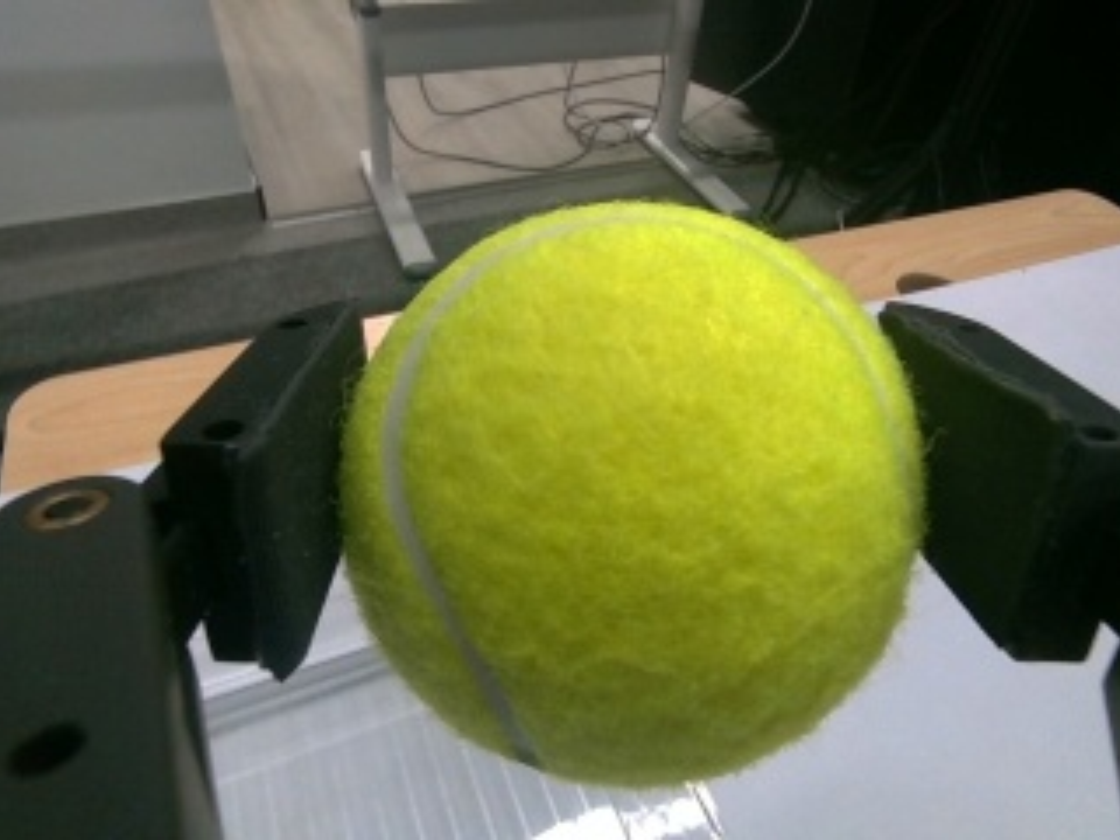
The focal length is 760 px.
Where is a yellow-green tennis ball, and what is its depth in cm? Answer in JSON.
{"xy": [635, 449], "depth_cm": 7.7}
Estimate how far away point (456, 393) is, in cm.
8.3
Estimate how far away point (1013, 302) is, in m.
0.479
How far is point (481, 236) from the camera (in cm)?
175.9
